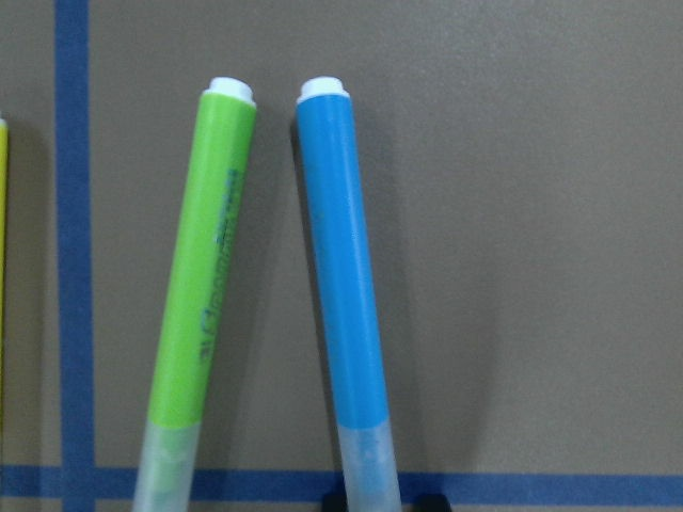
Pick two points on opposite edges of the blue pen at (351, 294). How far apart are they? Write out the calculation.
Actual span ≈ 1.5 cm
Edges: (320, 299), (373, 292)
Apparent span = sqrt((373 - 320)^2 + (299 - 292)^2) = 53 px
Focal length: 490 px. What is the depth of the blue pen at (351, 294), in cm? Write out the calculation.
Distance = focal length * actual span / apparent span = 490 * 1.5 / 53 = 13.9 cm
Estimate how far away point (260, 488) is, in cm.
15.1
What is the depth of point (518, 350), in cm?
15.0
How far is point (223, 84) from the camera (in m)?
0.136
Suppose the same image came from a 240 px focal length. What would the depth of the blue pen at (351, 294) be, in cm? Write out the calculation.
Distance = focal length * actual span / apparent span = 240 * 1.5 / 53 = 6.8 cm
